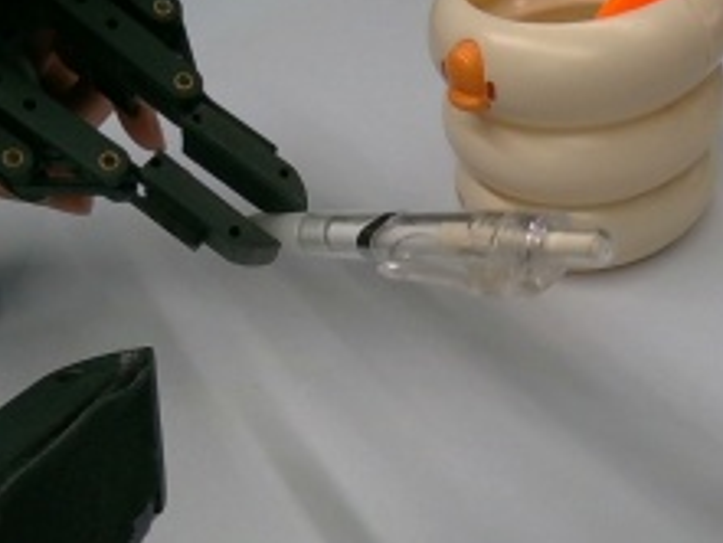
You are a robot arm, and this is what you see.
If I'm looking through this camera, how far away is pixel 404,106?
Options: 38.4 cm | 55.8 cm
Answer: 38.4 cm
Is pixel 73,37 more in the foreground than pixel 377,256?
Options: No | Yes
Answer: No
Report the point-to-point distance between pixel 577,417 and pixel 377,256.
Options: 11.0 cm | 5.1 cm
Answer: 11.0 cm
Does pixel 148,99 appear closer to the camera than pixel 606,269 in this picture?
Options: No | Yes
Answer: Yes
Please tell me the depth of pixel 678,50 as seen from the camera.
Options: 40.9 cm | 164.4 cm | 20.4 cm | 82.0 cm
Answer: 20.4 cm
